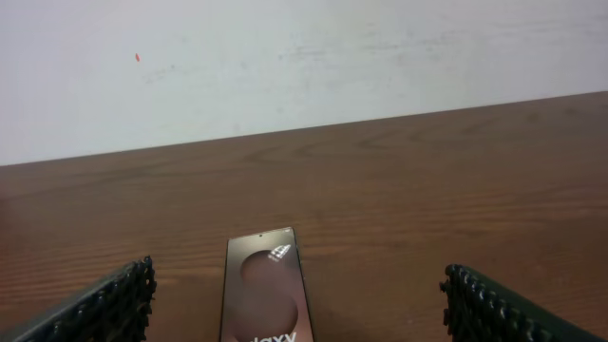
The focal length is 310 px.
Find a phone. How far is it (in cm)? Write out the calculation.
Pixel: (264, 303)
Edges: (224, 285), (303, 285)
Size in pixels = 303 − 224 = 79 px
Physical size ≈ 7.8 cm
Depth = focal length × physical size / size in pixels = 310 × 7.8 / 79 = 30.6 cm
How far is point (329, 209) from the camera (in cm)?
39.4
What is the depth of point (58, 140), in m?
0.56
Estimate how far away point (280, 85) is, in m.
0.58
